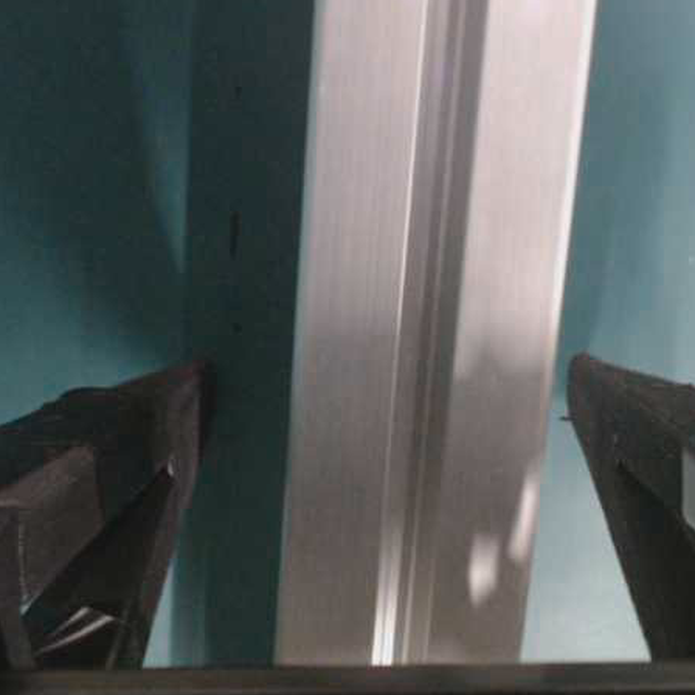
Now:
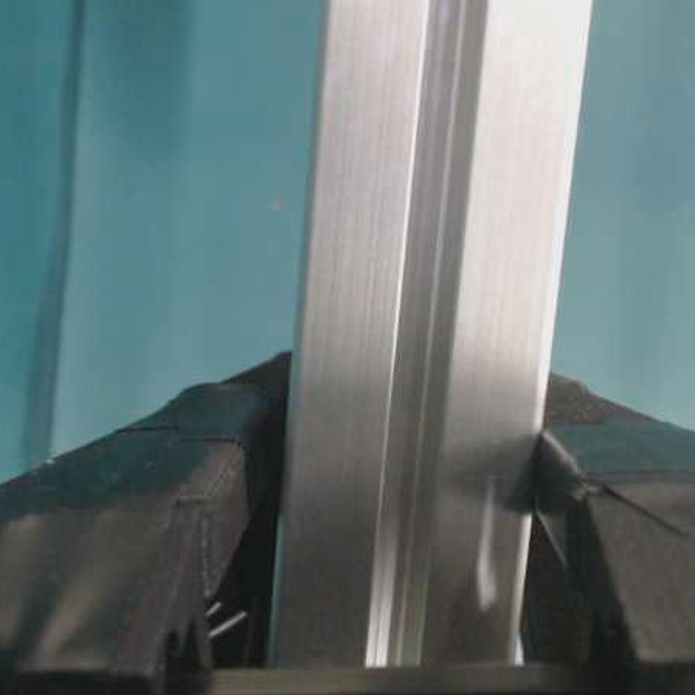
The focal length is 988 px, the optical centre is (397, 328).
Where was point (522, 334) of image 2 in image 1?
moved
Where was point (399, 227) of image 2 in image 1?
moved
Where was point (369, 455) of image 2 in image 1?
moved
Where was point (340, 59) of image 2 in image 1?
moved
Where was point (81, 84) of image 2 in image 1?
out of view
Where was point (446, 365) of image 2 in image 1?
moved
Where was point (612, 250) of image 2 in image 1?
out of view
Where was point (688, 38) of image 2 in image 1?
out of view
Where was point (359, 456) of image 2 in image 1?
moved
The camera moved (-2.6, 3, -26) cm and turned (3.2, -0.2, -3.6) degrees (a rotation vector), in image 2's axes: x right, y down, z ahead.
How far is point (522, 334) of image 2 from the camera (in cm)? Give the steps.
Same point in image 1: it moved, so can't triangulate
Depth ≈ 11.1 cm
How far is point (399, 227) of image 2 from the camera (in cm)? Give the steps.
Same point in image 1: it moved, so can't triangulate
Depth ≈ 11.1 cm
